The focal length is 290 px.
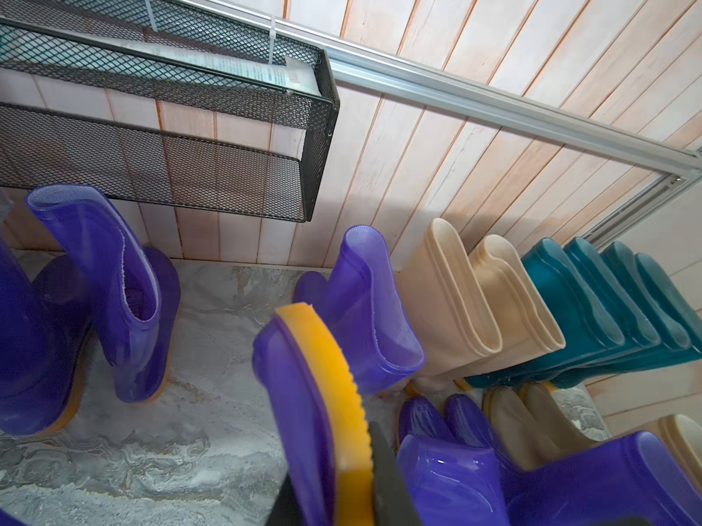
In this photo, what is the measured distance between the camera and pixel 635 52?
412 mm

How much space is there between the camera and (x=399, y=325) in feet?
0.903

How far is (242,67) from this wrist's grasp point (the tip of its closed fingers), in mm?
265

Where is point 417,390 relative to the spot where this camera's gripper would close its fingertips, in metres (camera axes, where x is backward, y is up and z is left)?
(-0.404, -0.151, -0.113)

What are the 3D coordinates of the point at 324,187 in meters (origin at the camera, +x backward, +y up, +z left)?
(-0.499, 0.118, 0.045)

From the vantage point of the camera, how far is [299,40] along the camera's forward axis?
0.300 m

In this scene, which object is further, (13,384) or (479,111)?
(479,111)

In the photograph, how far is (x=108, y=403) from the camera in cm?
38.4

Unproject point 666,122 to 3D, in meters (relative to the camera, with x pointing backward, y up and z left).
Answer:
(-0.504, 0.216, -0.516)

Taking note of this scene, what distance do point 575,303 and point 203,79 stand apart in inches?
18.84

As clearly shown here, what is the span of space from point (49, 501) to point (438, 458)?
44.5cm

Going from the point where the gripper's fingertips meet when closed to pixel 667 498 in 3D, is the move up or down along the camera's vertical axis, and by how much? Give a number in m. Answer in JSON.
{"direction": "down", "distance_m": 0.141}

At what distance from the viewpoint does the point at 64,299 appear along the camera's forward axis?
0.379m

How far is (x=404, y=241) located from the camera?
2.083ft

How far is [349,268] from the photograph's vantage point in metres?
0.321

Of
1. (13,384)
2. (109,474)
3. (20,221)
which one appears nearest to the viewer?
(13,384)

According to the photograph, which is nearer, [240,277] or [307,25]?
[307,25]

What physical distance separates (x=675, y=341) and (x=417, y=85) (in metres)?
0.459

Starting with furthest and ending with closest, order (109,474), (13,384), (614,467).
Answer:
(109,474), (614,467), (13,384)

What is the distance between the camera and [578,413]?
62.1 centimetres

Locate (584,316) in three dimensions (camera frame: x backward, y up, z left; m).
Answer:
(-0.384, -0.065, -0.297)

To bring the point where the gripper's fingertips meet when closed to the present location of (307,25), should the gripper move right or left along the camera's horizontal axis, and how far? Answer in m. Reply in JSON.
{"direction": "left", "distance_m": 0.045}

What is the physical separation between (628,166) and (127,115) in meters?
0.818

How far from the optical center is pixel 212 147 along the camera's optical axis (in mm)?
372

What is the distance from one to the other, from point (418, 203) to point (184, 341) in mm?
460

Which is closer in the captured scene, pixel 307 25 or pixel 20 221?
pixel 307 25

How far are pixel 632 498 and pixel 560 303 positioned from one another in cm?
20.2
